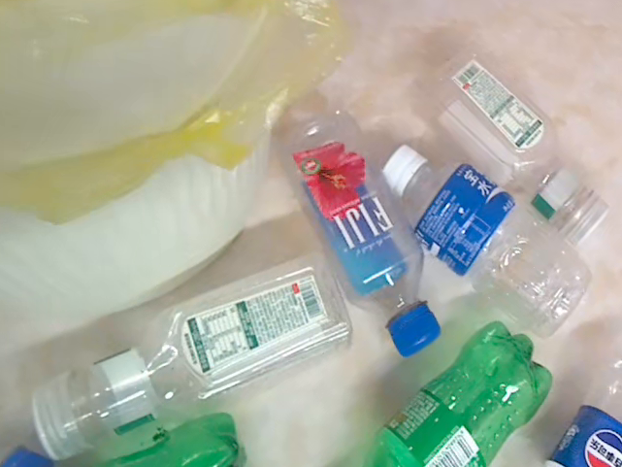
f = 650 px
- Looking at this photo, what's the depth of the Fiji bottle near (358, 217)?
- I'd estimate 0.437 metres.
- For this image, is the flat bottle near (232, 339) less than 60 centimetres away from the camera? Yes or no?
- yes
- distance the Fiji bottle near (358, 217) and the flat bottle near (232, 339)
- Around 0.100 metres, point to point.
